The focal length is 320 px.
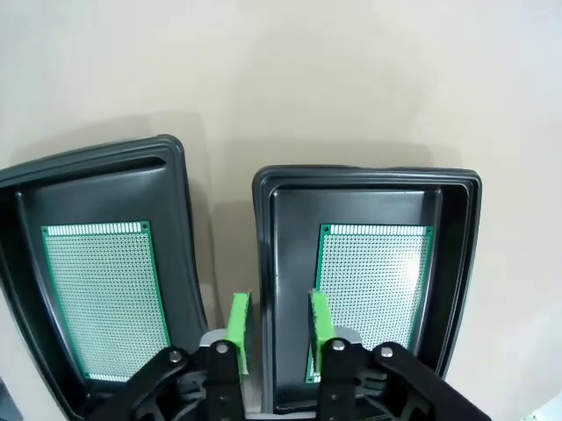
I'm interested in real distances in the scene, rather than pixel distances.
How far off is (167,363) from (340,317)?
13.7 cm

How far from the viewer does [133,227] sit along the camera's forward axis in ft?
0.555

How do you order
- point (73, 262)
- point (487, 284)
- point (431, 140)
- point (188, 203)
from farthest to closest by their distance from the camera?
point (487, 284) > point (431, 140) > point (73, 262) > point (188, 203)

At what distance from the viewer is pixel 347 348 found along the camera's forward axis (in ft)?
0.327

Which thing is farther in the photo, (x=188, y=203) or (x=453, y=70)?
(x=453, y=70)

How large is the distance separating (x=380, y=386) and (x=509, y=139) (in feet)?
0.708

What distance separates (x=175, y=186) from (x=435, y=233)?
0.547 ft

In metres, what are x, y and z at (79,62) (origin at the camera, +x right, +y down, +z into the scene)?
(-0.122, -0.092, 0.148)

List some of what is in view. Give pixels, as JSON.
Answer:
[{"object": "adjacent tray", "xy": [180, 228]}]

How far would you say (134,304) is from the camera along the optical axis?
179mm

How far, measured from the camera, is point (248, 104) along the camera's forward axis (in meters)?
0.170

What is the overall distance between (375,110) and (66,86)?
0.191m

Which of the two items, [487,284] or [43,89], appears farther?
[487,284]

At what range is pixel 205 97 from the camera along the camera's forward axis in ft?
0.542

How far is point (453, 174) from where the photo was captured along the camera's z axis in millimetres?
163

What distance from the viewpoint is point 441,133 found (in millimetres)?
189

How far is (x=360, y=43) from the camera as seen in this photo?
0.170 m

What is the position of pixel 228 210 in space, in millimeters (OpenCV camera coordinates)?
(-30, -3, 179)
